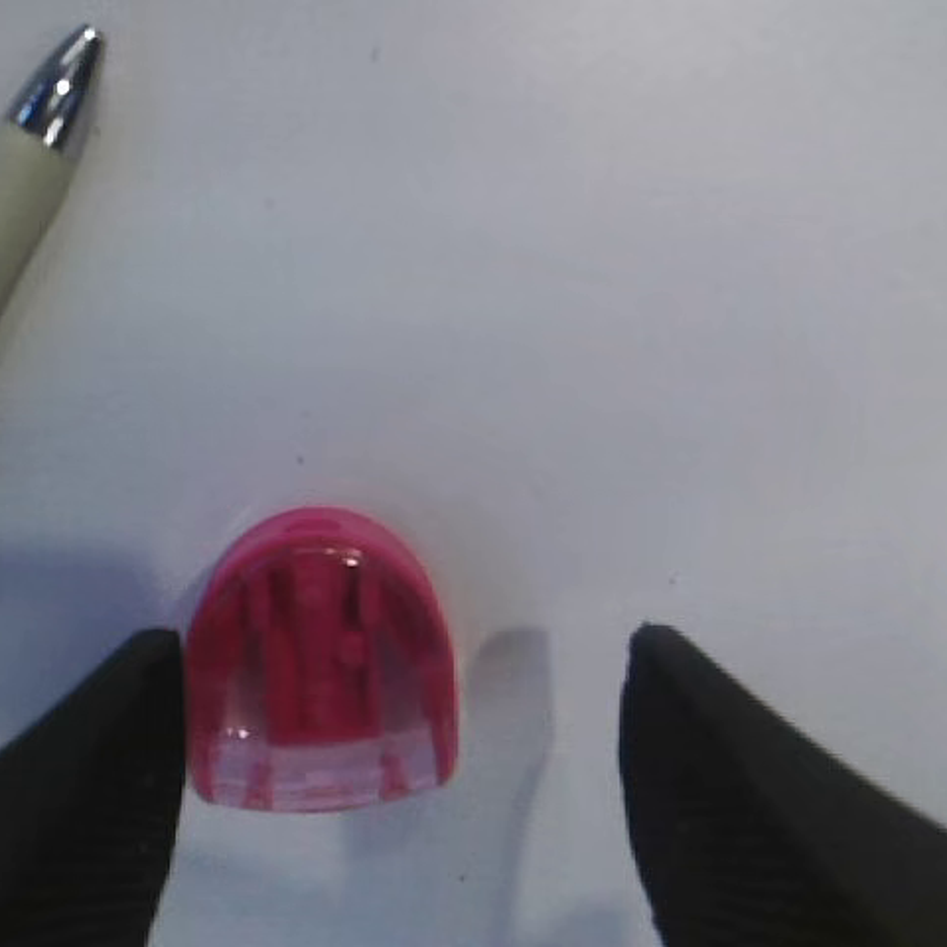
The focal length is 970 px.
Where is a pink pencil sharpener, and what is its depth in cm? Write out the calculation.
Pixel: (320, 661)
Opposite edges: (314, 507), (326, 809)
Size in pixels = √((326 − 314)² + (809 − 507)²) = 302 px
Physical size ≈ 4.1 cm
Distance from the camera = focal length × physical size / size in pixels = 970 × 4.1 / 302 = 13.2 cm
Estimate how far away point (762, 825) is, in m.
0.080
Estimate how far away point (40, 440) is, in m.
0.137
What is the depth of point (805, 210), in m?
0.139
